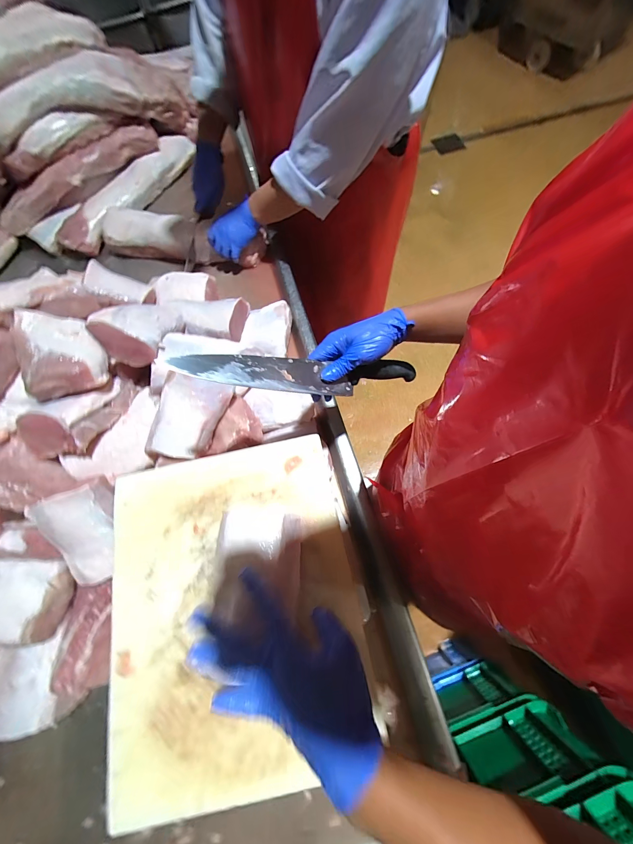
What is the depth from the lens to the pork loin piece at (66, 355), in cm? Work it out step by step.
Opposite edges: (16, 357), (108, 357)
True size parallel to the image plane ≈ 14.9 cm
Size in the image = 108 - 16 = 92 px
Focal length ≈ 300 px
Distance from the camera = focal length × true size / size in the image = 300 × 14.9 / 92 = 48.6 cm
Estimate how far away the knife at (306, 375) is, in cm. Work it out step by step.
Opposite edges: (169, 366), (416, 374)
True size parallel to the image plane ≈ 33.4 cm
Size in the image = √((416 - 169)² + (374 - 366)²) = 247 px
Distance from the camera = focal length × true size / size in the image = 300 × 33.4 / 247 = 40.6 cm
